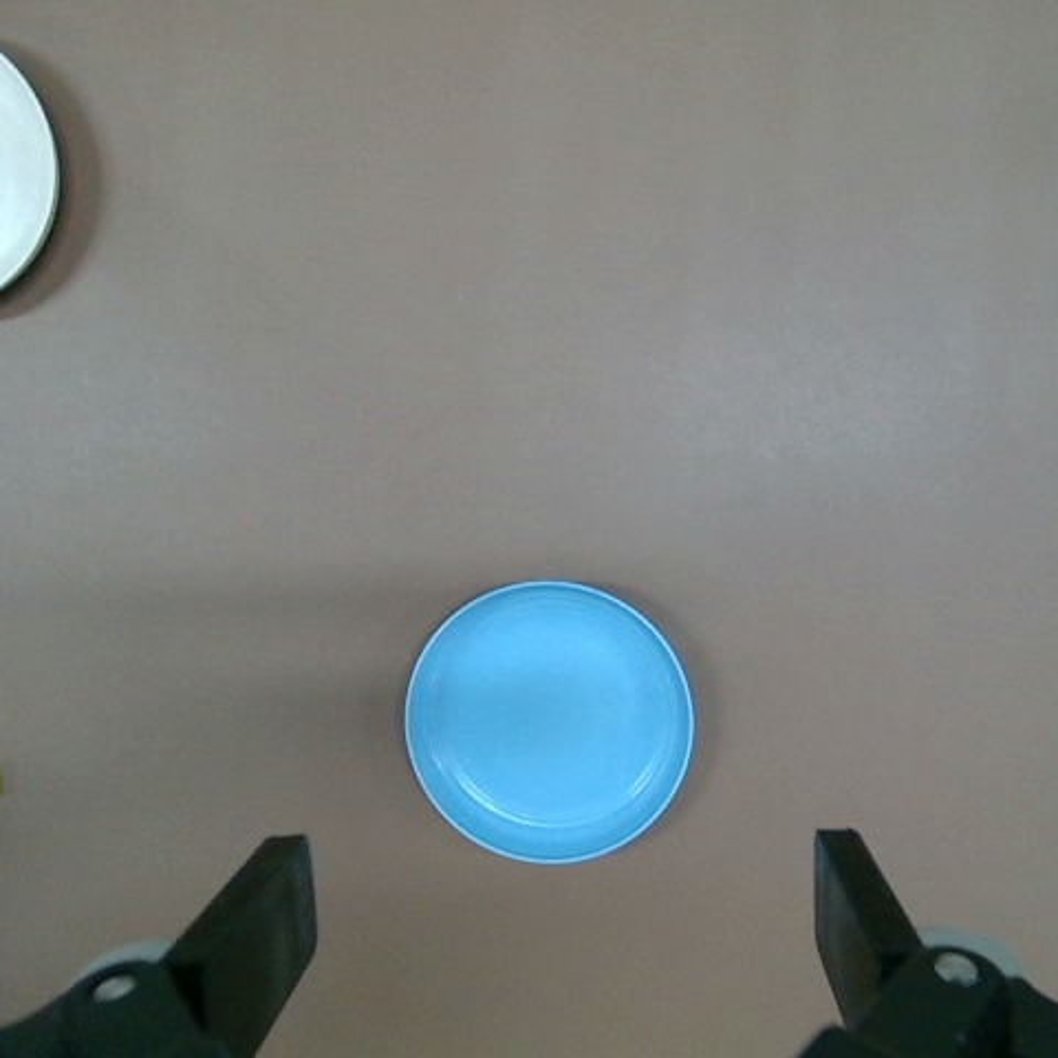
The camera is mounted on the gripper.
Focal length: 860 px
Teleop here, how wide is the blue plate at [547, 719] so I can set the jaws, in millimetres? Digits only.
198
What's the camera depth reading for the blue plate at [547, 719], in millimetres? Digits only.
600
